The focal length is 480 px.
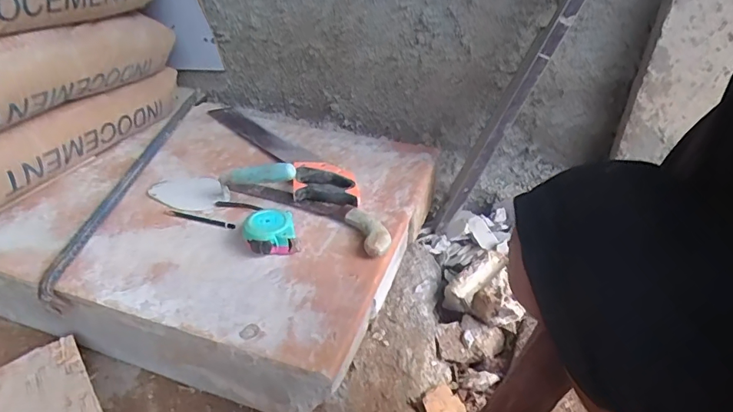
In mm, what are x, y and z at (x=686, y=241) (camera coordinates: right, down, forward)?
(190, 21, 282)

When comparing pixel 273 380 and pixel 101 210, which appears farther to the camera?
pixel 101 210

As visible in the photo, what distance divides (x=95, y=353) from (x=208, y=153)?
0.412 meters

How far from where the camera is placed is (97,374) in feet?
2.217

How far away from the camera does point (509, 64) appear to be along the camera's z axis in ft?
3.114

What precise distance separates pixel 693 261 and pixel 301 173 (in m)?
0.655

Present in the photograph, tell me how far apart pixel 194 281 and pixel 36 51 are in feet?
1.553

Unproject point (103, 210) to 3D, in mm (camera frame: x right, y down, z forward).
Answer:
(-422, 8, 763)

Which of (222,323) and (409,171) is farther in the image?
(409,171)

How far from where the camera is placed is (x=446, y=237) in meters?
0.978

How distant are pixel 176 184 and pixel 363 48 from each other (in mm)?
492

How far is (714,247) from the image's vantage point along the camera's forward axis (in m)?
0.279

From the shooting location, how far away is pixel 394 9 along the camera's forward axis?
986 mm

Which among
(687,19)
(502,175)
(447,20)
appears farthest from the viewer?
(502,175)

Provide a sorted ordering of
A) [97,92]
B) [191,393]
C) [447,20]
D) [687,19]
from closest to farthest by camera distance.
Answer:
[191,393], [687,19], [97,92], [447,20]

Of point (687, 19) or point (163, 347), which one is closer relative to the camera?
point (163, 347)

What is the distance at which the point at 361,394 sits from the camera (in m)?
0.666

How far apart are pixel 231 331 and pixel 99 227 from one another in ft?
1.030

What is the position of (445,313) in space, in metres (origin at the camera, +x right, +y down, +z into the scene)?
(0.137, 0.186, 0.828)

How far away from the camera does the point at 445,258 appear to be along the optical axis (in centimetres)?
94.6

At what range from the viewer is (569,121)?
3.196 feet

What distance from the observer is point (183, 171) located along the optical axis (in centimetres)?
88.7

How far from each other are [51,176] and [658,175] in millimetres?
903
